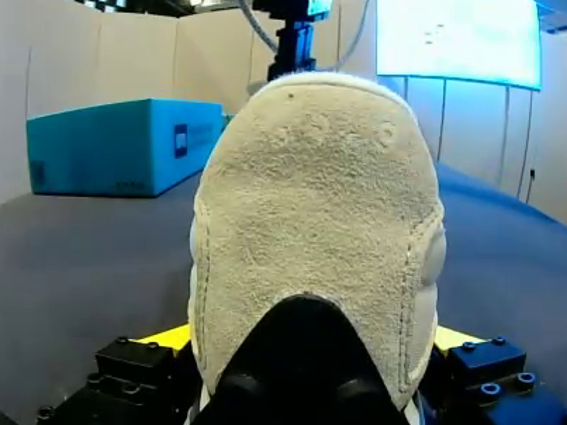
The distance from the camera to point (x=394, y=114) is 0.060 meters.
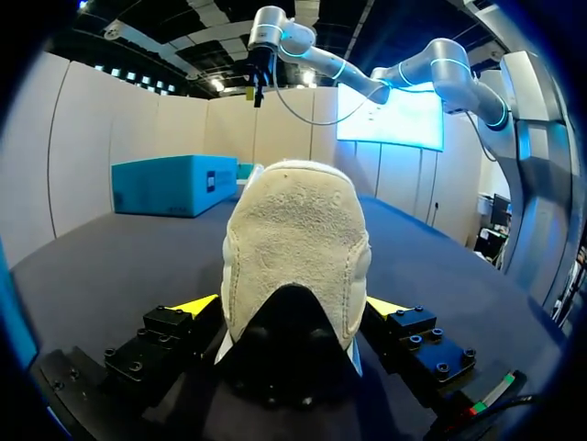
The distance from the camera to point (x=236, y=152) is 2.371 meters.
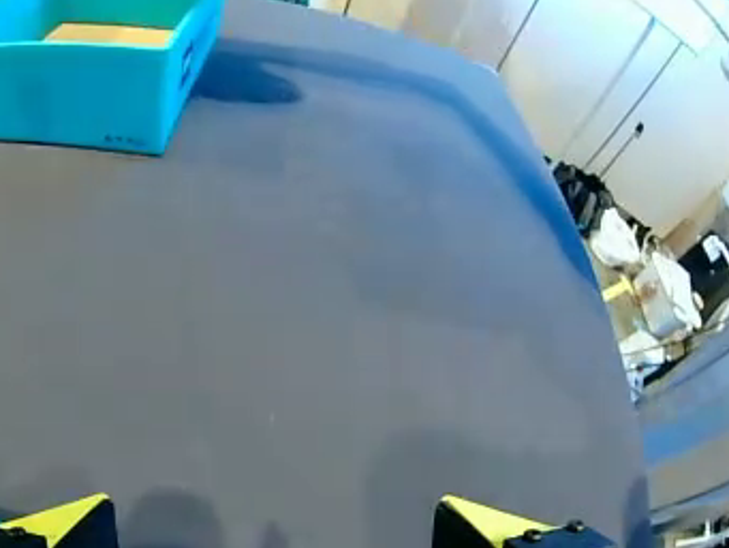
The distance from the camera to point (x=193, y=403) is 0.321 meters.
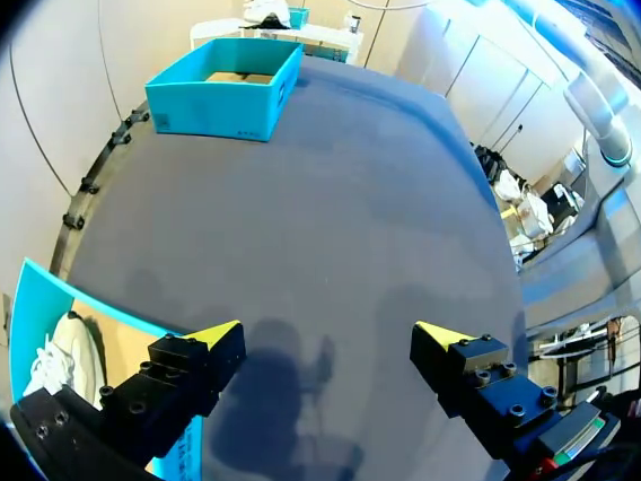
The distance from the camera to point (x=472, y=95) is 1.604 meters.
